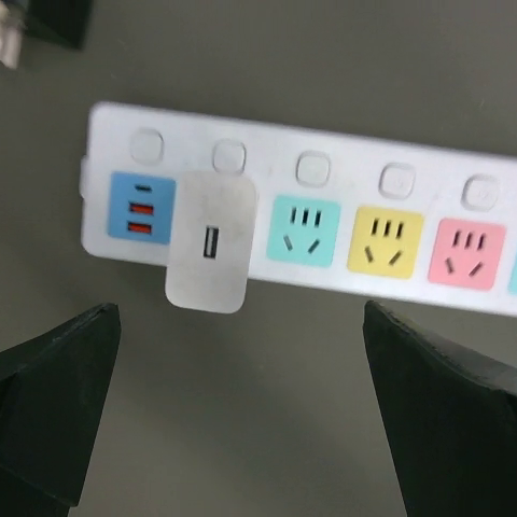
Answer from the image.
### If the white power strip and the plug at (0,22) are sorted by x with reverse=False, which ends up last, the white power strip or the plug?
the white power strip

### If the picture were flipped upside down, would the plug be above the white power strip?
no

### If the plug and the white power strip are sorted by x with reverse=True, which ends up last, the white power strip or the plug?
the plug

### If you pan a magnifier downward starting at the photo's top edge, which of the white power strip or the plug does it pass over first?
the plug

